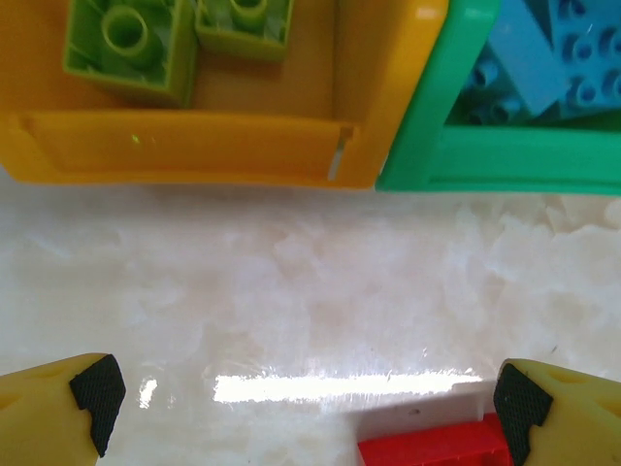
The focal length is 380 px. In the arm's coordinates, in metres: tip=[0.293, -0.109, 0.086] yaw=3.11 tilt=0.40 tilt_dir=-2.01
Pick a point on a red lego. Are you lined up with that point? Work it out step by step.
Red lego: at (437, 449)
Spot straight below the gripper: (277, 298)
Gap right in the picture ≈ 0.070 m
Gap up in the picture ≈ -0.067 m
Picture right, in the arm's axes = (cos(yaw), sin(yaw)) = (cos(3.11), sin(3.11)) = (-1.000, 0.032)
Picture up, in the arm's axes = (-sin(yaw), cos(yaw)) = (-0.032, -1.000)
Move = gap right × picture right + gap up × picture up = 0.070 × (-1.000, 0.032) + (-0.067) × (-0.032, -1.000) = (-0.068, 0.069) m
New position = tip + move = (0.293, -0.109) + (-0.068, 0.069) = (0.225, -0.040) m
Distance to move = √((-0.068)² + 0.069²) = 0.097 m
Lined up (within 0.02 m)? 0.097 ≥ 0.02, so no
